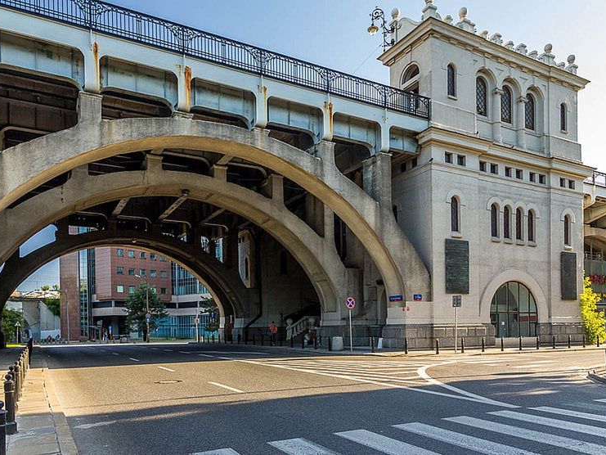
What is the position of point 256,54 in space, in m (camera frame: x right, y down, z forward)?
(-2.26, -8.40, 28.47)

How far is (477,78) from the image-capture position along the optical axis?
3581 cm

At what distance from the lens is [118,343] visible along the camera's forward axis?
67515 mm

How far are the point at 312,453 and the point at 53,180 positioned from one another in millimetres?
34817

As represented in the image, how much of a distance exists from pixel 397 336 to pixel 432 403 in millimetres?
19303

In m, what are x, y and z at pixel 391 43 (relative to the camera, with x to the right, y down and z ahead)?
(5.51, -11.45, 36.56)

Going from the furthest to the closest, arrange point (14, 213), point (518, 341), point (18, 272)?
point (18, 272) > point (518, 341) > point (14, 213)

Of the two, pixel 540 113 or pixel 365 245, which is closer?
pixel 365 245

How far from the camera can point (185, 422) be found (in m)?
10.1

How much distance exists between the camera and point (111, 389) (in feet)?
49.8

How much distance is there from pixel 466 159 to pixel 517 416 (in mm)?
25018

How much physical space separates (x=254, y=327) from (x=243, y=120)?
2299cm

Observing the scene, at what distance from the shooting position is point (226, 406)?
11.8 m

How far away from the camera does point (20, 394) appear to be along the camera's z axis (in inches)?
507

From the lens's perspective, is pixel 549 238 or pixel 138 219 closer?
pixel 549 238

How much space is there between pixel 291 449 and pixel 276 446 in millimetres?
321

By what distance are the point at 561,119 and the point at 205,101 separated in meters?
25.3

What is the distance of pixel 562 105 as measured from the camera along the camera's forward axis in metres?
39.9

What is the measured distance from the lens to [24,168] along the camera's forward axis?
857 inches

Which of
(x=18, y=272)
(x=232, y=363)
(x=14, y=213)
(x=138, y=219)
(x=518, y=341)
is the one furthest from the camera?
(x=138, y=219)

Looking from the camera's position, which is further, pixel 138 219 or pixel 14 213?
pixel 138 219

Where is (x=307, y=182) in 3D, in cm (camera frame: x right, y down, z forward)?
(21, -233, 3003)

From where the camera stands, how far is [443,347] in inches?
1233
